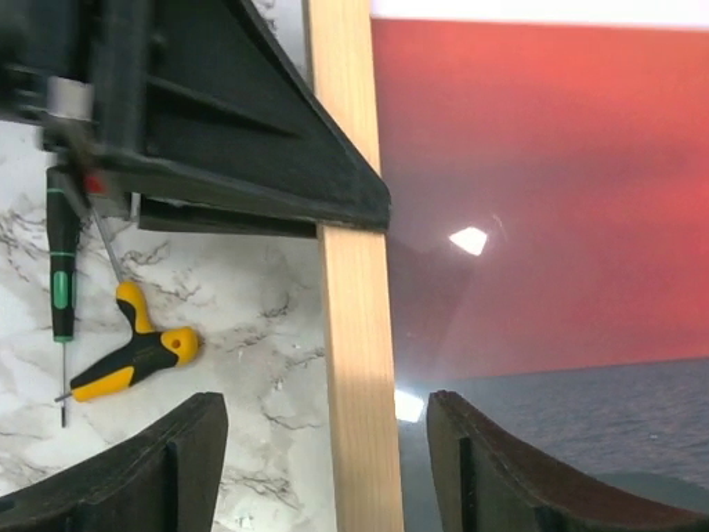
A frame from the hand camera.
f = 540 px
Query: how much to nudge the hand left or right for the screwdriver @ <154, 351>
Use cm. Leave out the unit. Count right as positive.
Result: -10.0
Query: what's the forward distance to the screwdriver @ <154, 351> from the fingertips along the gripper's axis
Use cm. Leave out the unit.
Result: 10.3
